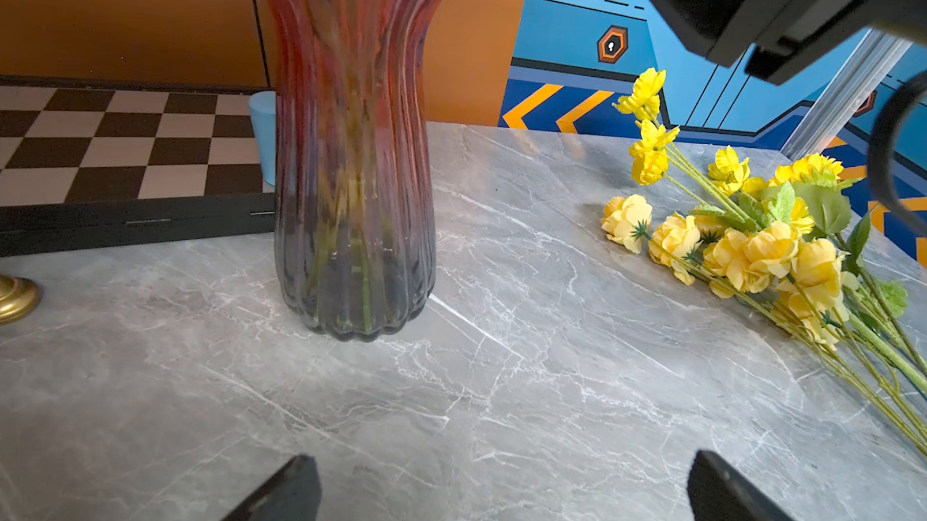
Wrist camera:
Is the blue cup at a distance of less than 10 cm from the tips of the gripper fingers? No
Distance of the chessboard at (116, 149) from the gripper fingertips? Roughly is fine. 36 cm from the fingertips.
